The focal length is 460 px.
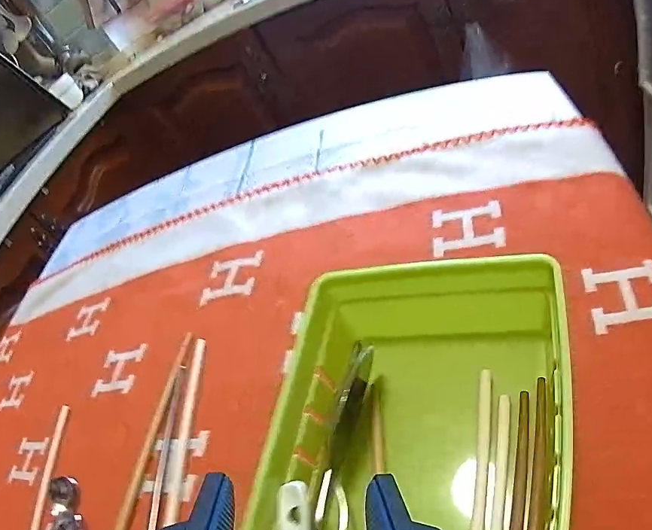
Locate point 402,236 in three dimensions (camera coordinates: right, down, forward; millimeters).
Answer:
(49, -19, 297)

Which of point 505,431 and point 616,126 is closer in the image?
point 505,431

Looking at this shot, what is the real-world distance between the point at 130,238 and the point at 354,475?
1.265ft

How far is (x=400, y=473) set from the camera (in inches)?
7.29

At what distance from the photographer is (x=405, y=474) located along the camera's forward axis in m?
0.184

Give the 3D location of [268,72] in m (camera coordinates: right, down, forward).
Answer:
(-0.111, -0.408, 0.903)

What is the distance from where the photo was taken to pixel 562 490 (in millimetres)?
115

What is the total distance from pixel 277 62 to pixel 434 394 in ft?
2.775

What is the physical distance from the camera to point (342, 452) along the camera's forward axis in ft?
0.636

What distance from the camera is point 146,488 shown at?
0.233 m

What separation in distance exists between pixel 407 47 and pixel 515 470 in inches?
33.66

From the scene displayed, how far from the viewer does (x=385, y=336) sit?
9.31 inches

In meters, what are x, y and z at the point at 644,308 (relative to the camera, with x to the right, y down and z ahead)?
(0.162, 0.011, 0.194)

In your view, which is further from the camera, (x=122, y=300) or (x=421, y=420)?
(x=122, y=300)

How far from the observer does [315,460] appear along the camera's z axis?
186 mm

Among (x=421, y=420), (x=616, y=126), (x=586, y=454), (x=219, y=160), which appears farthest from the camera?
(x=616, y=126)

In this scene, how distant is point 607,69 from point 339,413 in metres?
0.947

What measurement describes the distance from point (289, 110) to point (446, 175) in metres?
0.707

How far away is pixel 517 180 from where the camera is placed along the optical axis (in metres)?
0.295

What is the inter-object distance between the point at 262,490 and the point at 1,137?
1.158 meters

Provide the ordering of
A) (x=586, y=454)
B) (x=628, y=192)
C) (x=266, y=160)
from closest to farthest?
(x=586, y=454), (x=628, y=192), (x=266, y=160)

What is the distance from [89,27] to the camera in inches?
37.19

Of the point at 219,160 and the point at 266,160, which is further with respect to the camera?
the point at 219,160
